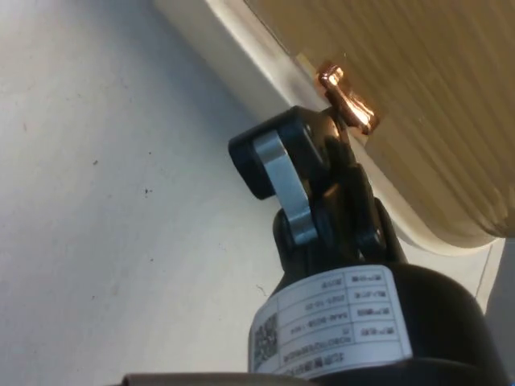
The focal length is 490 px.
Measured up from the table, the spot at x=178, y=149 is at 0.0 inches.
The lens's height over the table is 15.4 inches.
